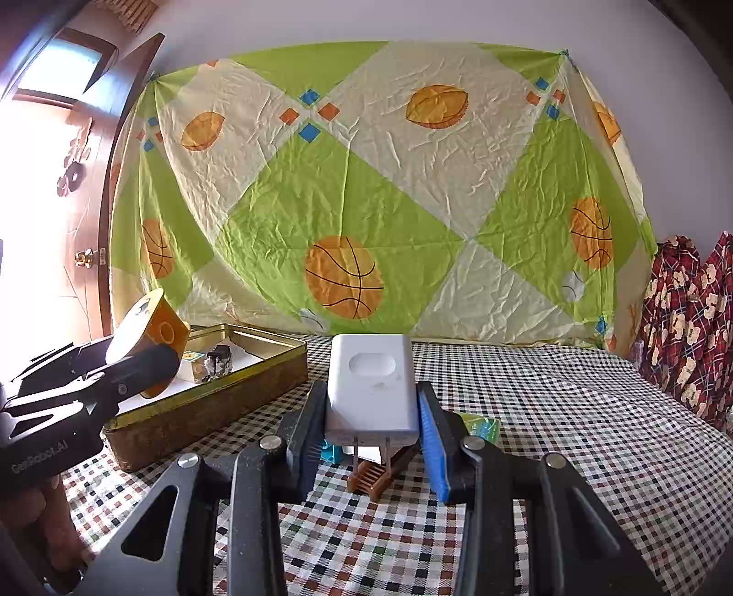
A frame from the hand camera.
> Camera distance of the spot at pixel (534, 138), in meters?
Depth: 0.444 m.
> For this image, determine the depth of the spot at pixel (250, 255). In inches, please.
I'd estimate 21.7 in.
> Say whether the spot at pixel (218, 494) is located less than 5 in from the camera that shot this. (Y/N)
Y.
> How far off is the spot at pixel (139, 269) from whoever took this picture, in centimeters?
Depth: 59.4 cm.
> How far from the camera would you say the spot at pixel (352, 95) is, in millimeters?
About 469 mm from the camera.
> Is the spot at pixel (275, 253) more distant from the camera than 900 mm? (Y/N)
N.
